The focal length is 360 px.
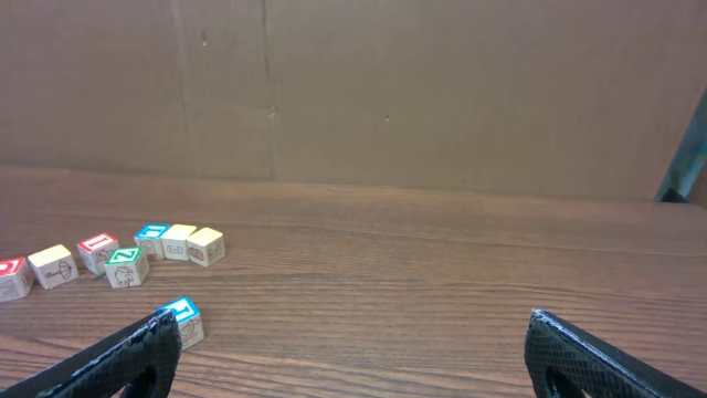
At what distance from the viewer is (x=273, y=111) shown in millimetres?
593

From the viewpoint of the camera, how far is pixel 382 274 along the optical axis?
0.407 m

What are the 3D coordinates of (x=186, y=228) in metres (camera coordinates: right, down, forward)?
(-0.196, 0.037, 0.426)

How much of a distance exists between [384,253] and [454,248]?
9.3 centimetres

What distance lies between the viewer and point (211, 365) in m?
0.294

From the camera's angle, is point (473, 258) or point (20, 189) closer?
point (473, 258)

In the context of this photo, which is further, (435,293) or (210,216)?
(210,216)

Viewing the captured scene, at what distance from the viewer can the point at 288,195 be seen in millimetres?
588

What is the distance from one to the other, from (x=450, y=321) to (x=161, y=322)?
309 millimetres

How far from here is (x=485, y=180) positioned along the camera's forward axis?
2.030ft

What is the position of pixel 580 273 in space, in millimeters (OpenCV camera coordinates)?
(273, 90, 421)

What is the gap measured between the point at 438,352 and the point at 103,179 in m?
0.619

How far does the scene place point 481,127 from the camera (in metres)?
0.579

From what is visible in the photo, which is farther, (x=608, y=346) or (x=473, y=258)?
(x=473, y=258)

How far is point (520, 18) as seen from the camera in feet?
1.661

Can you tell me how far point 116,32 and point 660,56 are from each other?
2.686ft

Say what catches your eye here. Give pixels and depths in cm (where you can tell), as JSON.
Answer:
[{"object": "blue-faced block", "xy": [182, 322]}, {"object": "cardboard wall", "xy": [354, 88], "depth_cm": 56.8}, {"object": "teal-green block", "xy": [125, 265], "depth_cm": 36.5}]

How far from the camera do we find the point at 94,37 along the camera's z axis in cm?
56.5
